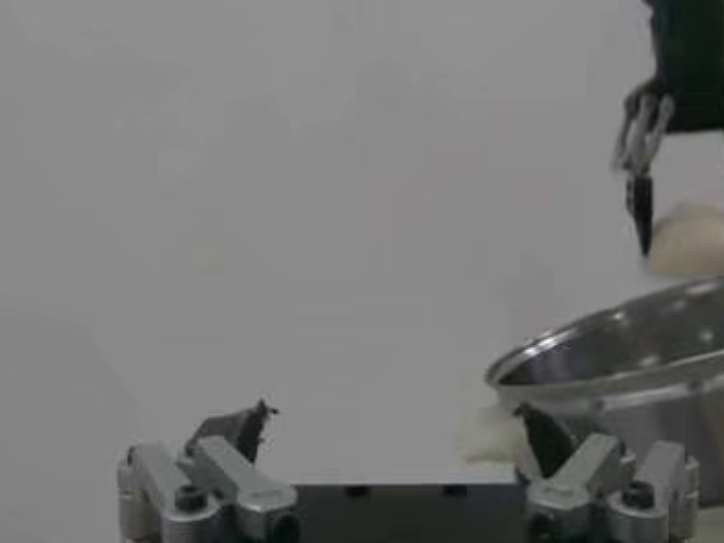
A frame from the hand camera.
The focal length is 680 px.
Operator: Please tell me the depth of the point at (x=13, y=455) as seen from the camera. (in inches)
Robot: Its depth is about 27.4 inches.
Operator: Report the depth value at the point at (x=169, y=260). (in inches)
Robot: It's about 28.1 inches away.
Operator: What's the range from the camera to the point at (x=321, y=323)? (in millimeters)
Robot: Estimated at 729 millimeters.
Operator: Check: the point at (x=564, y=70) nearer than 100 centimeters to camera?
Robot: Yes.
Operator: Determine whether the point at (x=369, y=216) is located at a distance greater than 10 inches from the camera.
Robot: Yes.
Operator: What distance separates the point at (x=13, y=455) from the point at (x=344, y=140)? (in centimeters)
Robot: My estimate is 47.7 centimeters.
